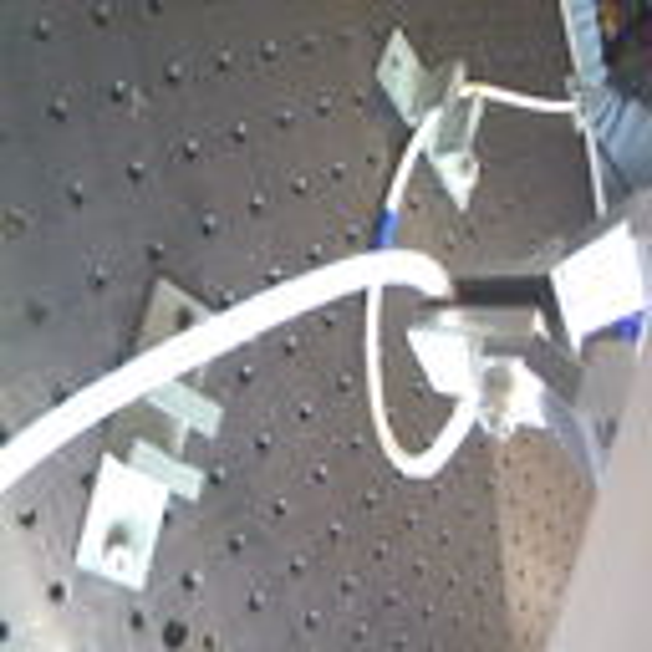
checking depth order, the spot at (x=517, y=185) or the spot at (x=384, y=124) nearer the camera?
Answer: the spot at (x=384, y=124)
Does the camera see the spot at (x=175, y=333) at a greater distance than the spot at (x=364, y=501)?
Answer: no
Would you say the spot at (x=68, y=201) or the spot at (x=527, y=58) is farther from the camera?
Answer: the spot at (x=527, y=58)
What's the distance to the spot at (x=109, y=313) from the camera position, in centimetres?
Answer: 19.2 cm
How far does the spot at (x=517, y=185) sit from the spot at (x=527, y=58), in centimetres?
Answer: 8.6 cm
